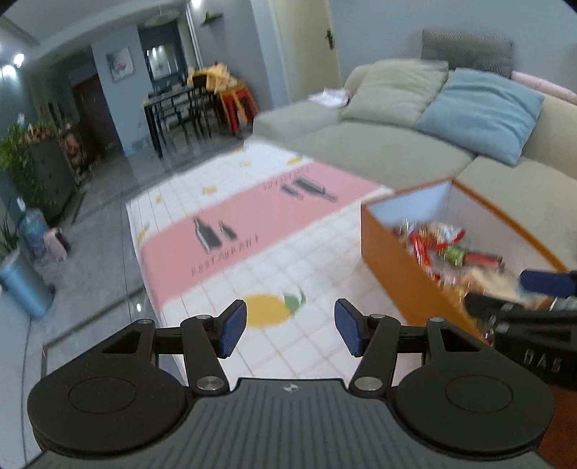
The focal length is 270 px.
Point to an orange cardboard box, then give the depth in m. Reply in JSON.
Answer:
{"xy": [393, 249], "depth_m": 0.328}

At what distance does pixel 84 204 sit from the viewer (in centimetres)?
234.7

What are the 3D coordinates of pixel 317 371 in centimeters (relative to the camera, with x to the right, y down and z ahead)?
(3.7, 17.1, 32.3)

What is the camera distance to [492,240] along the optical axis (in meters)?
0.364

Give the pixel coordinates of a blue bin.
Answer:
(22,281)

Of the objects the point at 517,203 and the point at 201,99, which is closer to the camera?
the point at 517,203

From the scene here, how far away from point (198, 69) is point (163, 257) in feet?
13.856

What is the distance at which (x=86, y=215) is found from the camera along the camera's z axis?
2074 mm

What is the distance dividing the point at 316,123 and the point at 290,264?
0.926 metres

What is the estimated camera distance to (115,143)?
4.297 m

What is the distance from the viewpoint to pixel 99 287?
117.5 cm

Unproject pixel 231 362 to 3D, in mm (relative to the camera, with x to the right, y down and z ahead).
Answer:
(-83, 175, 352)

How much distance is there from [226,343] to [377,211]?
0.355 m

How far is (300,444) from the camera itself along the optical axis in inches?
1.64

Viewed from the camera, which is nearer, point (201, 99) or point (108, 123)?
point (201, 99)

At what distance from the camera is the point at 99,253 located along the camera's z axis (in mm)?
1449

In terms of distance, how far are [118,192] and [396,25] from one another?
2.778 metres

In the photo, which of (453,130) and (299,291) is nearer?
(299,291)

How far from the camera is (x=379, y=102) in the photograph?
1010 mm
